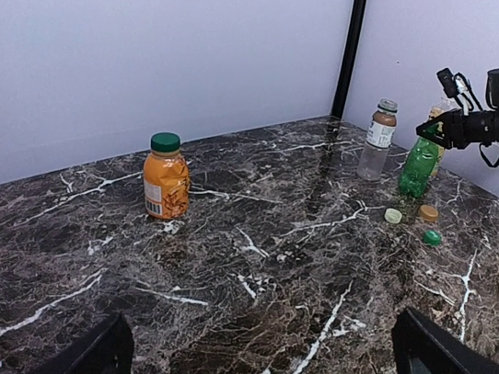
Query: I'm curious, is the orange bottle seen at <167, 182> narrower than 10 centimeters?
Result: yep
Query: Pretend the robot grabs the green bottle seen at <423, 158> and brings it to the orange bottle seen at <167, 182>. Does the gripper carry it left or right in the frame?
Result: left
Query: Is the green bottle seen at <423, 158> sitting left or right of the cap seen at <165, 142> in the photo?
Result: right
